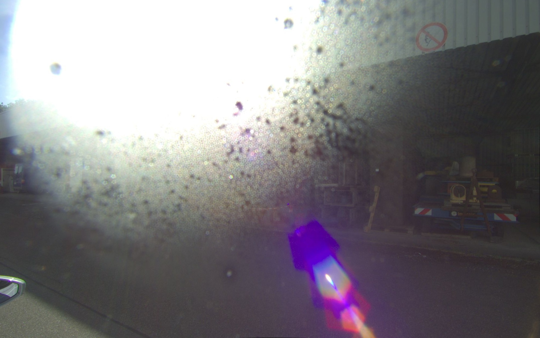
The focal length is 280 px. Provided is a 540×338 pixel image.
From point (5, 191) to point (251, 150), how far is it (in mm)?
19690

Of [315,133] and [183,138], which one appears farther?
[183,138]

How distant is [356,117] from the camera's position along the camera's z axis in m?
15.7

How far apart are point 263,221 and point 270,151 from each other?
16.4 meters

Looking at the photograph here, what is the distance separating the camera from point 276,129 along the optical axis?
19.2m

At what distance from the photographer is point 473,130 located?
16418mm

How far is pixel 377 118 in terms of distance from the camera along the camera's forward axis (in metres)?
15.4

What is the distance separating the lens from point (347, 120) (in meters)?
16.3

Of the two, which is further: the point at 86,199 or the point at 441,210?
the point at 86,199

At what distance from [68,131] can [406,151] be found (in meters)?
27.6

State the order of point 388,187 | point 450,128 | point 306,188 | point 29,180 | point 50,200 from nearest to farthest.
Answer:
point 388,187
point 306,188
point 50,200
point 450,128
point 29,180

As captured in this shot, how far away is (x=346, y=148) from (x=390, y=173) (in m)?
12.8

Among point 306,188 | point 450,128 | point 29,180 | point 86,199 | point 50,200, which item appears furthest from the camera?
point 29,180

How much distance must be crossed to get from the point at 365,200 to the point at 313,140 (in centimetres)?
1372

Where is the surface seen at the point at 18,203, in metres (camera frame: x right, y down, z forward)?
(-12.88, 1.42, 14.11)

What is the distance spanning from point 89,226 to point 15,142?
3591 centimetres

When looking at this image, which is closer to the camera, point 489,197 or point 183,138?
point 489,197

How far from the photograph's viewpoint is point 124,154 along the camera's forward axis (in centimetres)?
1506

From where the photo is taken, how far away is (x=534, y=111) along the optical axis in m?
12.9

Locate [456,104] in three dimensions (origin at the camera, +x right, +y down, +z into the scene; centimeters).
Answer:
(852, -307, 1265)

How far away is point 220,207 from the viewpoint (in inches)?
472

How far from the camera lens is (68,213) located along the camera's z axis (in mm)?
10393

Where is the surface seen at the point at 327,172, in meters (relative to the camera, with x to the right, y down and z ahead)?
(1.78, -0.05, 8.57)
